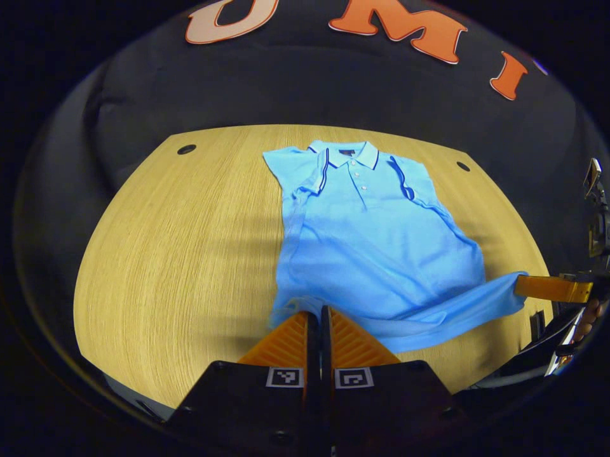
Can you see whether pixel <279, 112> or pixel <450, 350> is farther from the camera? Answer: Pixel <279, 112>
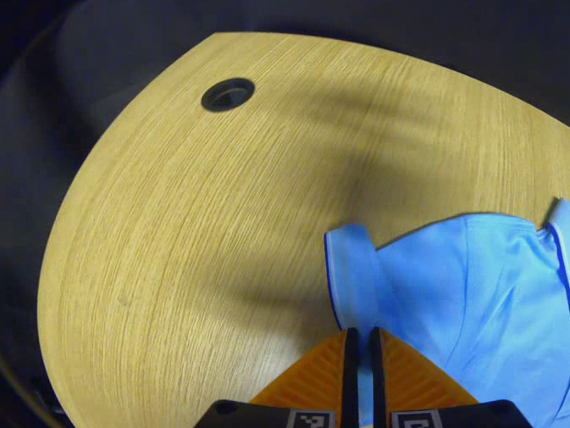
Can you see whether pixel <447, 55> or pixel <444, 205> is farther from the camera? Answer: Pixel <447, 55>
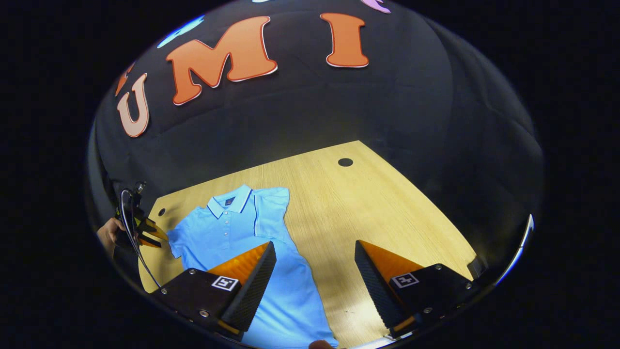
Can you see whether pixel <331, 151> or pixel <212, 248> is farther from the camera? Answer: Pixel <331, 151>
